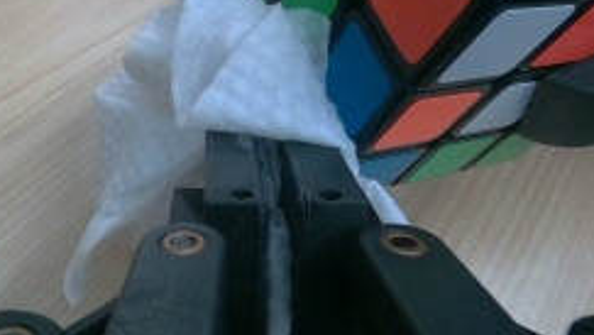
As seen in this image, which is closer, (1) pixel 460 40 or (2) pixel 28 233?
(1) pixel 460 40

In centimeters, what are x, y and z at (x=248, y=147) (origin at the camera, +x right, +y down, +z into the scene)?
(-0.9, -0.3, 9.1)

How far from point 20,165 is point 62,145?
0.014 meters

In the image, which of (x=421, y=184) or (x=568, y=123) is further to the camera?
(x=421, y=184)

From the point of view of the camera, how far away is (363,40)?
8.6 centimetres

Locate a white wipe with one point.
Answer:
[221, 79]

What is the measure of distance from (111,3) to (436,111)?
15.2 centimetres

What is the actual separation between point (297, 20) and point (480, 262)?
131mm

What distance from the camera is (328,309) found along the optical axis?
0.078 m

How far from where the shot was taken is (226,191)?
0.079 metres

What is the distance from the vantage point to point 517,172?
0.214 meters

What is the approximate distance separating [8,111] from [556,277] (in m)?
0.193

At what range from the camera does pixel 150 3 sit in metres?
0.200

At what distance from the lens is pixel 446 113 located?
9.0 centimetres

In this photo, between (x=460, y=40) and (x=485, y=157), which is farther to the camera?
(x=485, y=157)

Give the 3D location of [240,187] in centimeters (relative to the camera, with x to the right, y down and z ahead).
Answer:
(-0.9, 0.3, 8.1)

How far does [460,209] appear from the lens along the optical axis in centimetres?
19.9

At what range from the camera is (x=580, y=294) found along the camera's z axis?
0.197m
